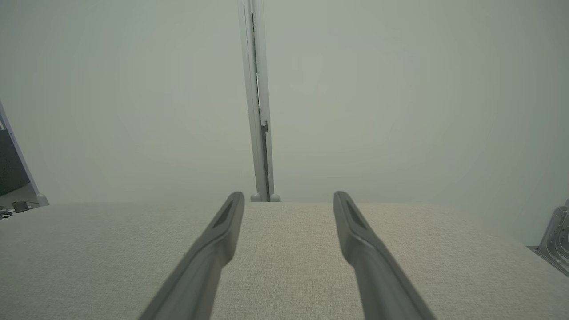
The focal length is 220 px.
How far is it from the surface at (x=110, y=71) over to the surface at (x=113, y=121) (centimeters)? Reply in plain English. The surface at (x=110, y=71) and the surface at (x=113, y=121) are 16.6 cm apart.
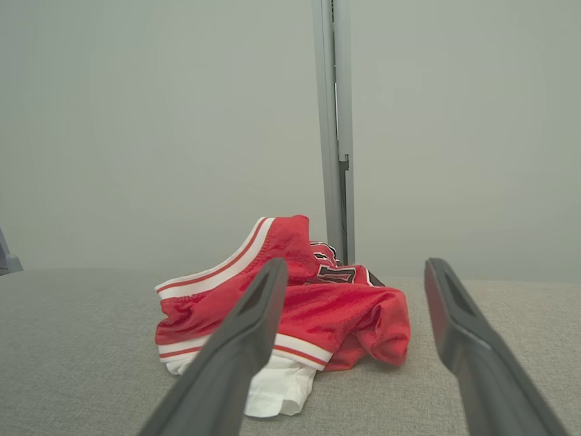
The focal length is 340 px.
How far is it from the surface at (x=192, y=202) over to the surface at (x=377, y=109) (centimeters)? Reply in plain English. The surface at (x=192, y=202) and the surface at (x=377, y=109) are 49.8 cm apart.
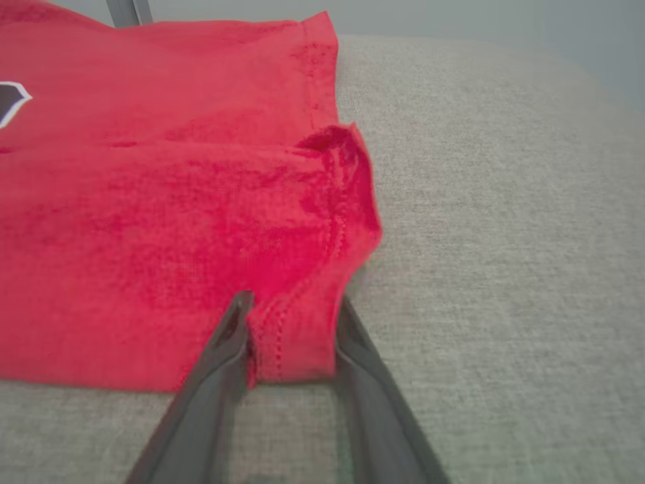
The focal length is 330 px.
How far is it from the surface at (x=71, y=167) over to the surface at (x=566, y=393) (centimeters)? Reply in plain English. The surface at (x=71, y=167) and the surface at (x=566, y=393) are 16.2 cm apart.
